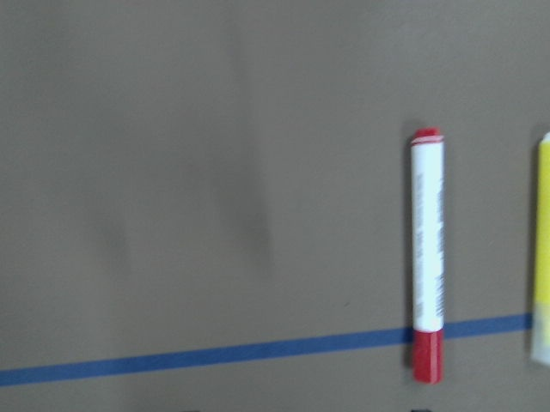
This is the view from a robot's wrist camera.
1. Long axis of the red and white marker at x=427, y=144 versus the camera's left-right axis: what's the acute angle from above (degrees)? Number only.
87
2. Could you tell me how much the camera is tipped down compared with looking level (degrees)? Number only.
84
